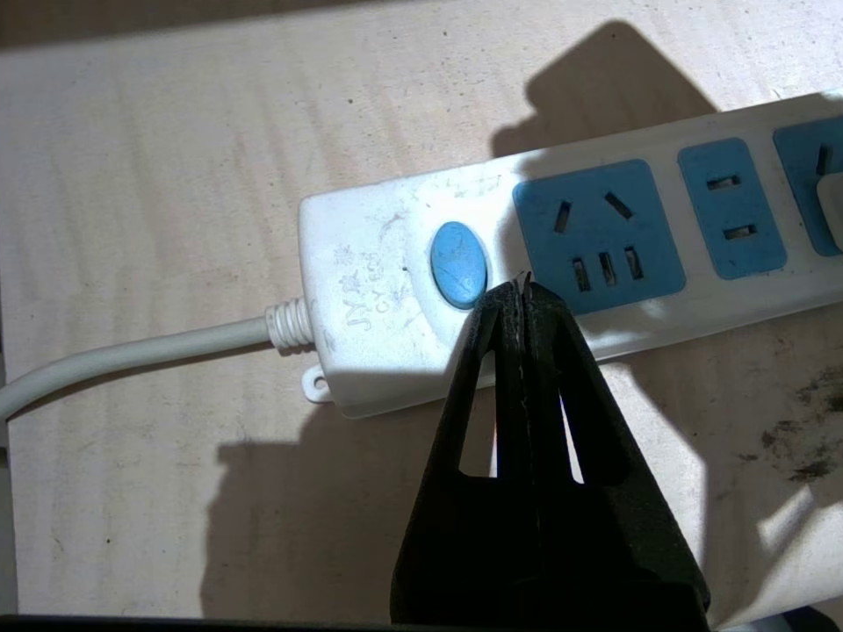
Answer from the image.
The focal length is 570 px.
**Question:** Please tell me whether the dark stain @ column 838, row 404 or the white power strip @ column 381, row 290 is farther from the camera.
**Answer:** dark stain

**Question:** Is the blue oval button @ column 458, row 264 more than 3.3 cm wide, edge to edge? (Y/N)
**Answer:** N.

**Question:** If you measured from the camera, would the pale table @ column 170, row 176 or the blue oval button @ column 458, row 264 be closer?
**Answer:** blue oval button

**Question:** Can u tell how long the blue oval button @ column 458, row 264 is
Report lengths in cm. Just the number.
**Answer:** 2.3

